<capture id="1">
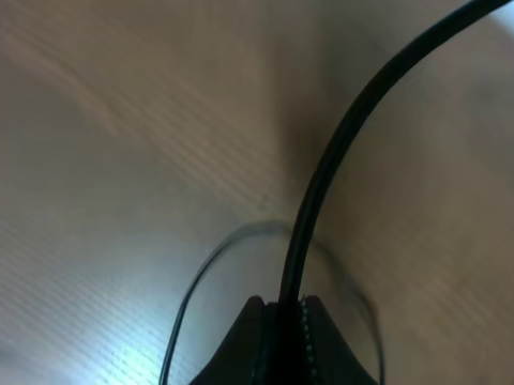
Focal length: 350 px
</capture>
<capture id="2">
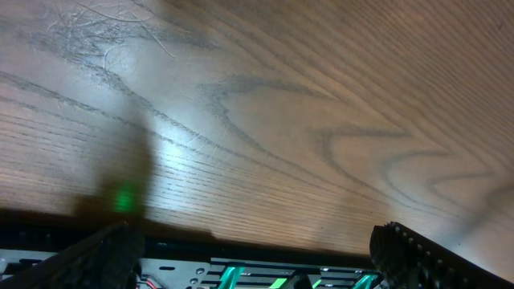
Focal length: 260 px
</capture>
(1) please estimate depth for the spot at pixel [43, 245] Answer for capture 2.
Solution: 217mm.
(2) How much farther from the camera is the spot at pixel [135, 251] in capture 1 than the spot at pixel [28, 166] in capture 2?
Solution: 97mm.
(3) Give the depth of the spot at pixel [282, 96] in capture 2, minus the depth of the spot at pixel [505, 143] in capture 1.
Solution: -110mm.
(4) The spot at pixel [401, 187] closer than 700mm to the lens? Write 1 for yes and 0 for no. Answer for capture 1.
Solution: 1
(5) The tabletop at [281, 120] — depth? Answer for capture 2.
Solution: 222mm.
